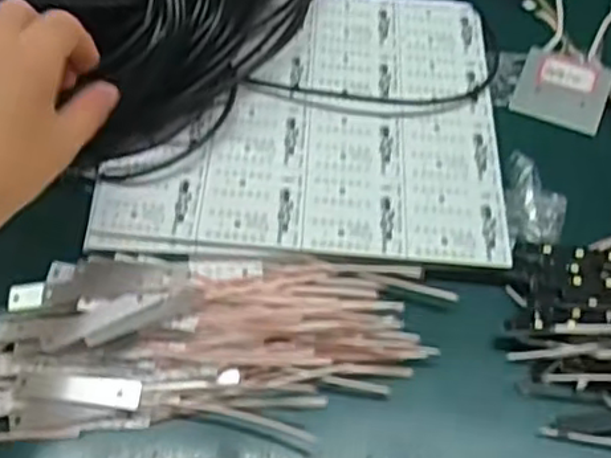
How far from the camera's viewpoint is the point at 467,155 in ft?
1.578

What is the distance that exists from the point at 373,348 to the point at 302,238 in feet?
0.232

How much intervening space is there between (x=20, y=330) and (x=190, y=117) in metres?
0.159

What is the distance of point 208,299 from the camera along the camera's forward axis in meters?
0.398

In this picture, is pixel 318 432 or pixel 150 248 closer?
pixel 318 432

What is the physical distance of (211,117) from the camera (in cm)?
47.9

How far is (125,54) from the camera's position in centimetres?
44.9

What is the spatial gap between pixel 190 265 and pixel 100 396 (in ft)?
0.276

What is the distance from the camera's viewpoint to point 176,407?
1.254 feet

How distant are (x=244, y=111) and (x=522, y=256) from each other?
0.185 meters

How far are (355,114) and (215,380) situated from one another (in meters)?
0.196

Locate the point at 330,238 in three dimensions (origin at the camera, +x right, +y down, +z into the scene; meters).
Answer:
(0.014, 0.005, 0.438)

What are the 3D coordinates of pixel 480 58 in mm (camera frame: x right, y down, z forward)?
(116, -113, 537)

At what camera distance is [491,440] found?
0.388 meters

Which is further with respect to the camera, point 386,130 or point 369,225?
point 386,130

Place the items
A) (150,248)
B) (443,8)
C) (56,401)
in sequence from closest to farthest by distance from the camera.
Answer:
(56,401), (150,248), (443,8)

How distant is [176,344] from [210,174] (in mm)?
111

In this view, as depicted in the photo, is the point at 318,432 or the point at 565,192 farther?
the point at 565,192

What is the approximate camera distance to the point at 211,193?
0.450m

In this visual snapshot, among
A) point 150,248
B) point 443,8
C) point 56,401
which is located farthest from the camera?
point 443,8

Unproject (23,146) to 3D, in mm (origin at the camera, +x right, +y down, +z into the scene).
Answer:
(-120, -35, 338)

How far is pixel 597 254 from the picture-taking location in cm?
43.9

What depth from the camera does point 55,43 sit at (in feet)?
1.174
